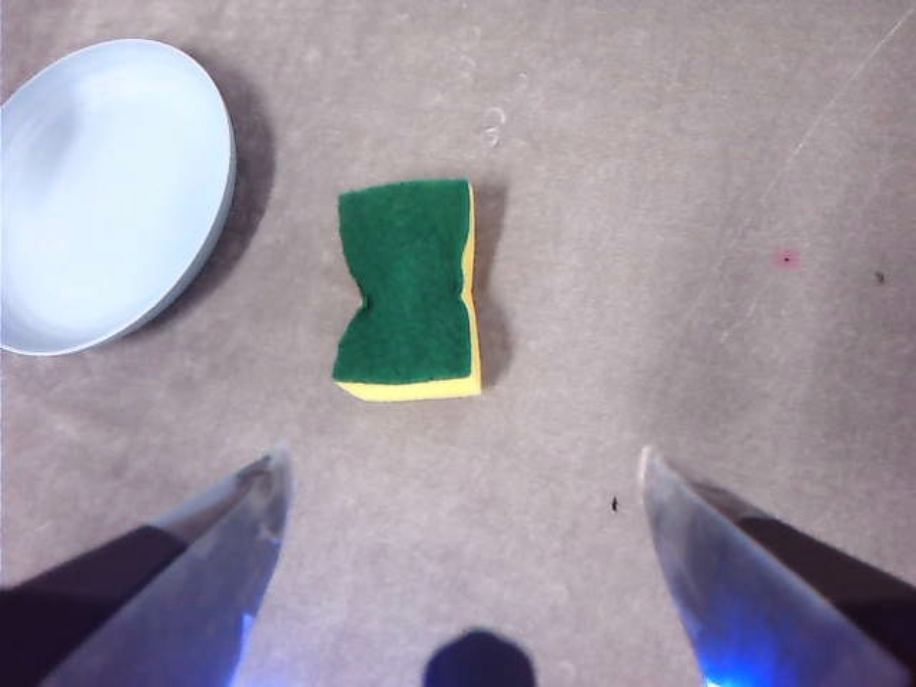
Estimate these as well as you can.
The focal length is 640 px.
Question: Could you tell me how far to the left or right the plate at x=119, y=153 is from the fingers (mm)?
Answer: left 216

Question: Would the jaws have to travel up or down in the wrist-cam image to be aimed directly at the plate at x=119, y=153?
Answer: up

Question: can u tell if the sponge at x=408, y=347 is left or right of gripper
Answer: left

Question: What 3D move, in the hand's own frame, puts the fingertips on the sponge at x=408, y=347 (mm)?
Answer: left 28, then down 35, then forward 166

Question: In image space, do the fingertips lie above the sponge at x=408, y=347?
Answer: no

